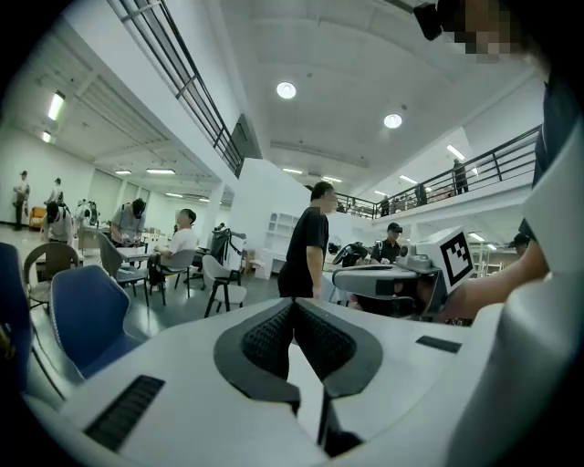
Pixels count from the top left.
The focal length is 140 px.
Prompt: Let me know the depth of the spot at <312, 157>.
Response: ~295.1 in

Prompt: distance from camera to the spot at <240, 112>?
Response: ~148.1 in

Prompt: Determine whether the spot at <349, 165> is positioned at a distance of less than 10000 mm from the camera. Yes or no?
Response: Yes

